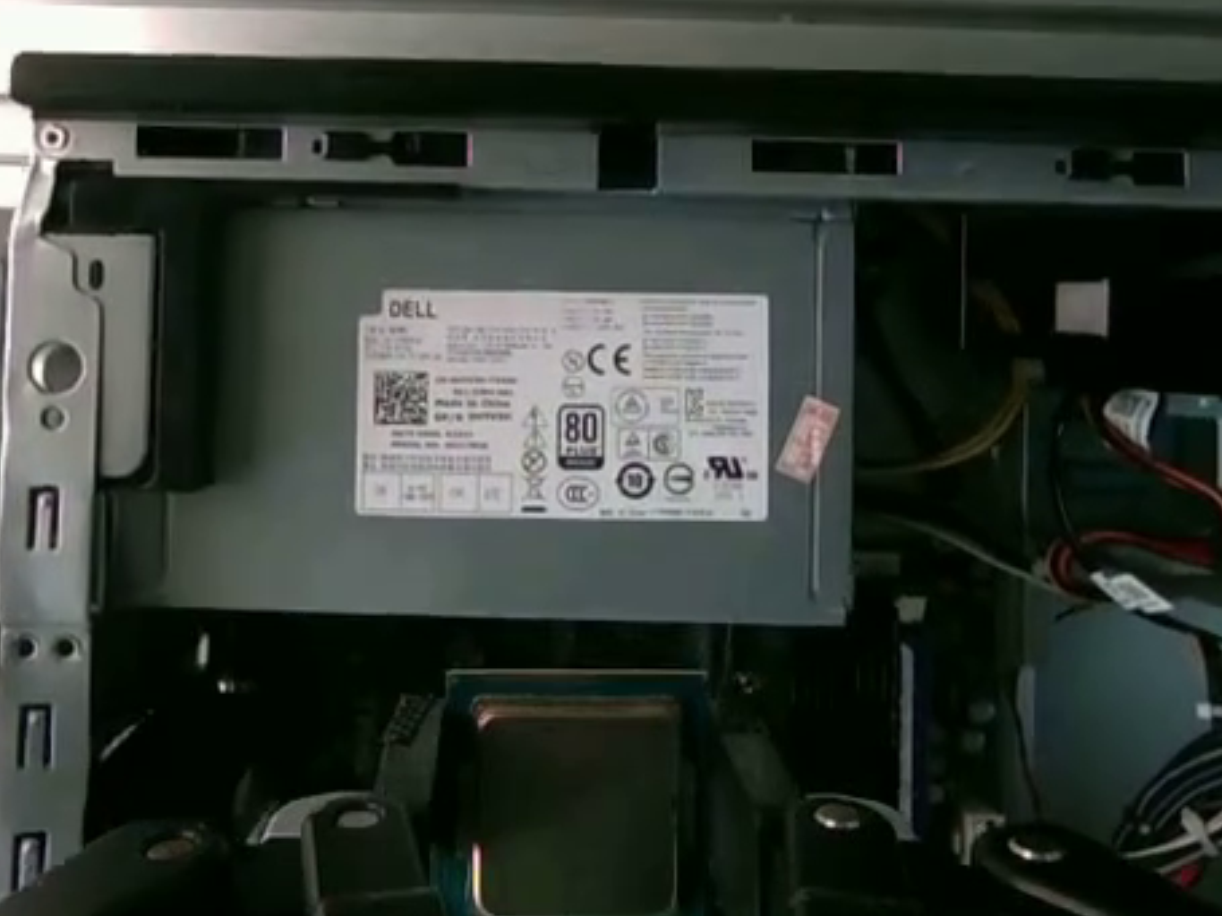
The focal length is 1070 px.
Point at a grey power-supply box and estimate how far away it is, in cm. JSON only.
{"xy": [500, 406], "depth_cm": 20.2}
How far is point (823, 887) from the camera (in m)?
0.097
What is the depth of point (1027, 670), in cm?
35.0
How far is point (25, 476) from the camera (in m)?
0.188
